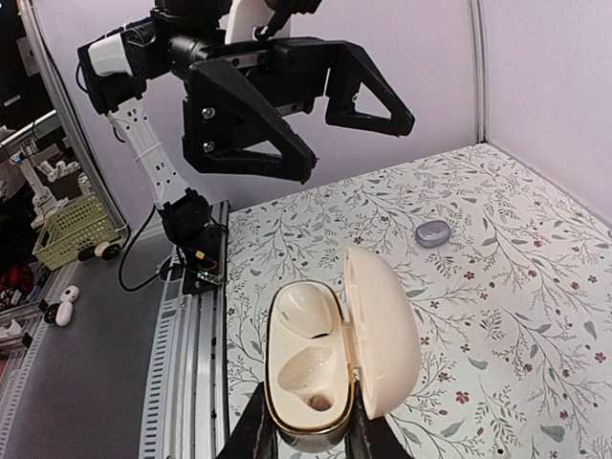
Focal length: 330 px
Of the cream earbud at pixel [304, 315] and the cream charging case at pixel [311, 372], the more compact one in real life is the cream earbud.
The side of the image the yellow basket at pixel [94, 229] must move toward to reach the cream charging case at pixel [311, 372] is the right.
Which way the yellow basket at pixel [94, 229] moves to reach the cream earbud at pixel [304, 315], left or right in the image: right.
